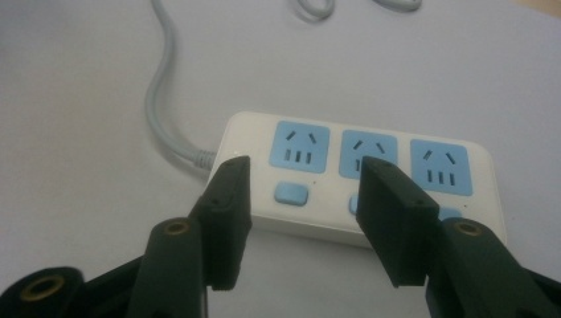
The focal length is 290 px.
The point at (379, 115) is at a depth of 8.8 inches.
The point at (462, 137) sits 8.4 inches from the camera.
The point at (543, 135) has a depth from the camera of 8.4 inches.
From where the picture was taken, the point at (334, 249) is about 7.0 inches away.
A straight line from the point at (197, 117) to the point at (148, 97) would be 1.5 inches long.
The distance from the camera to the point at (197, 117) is 9.0 inches.
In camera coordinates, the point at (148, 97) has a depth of 8.6 inches.
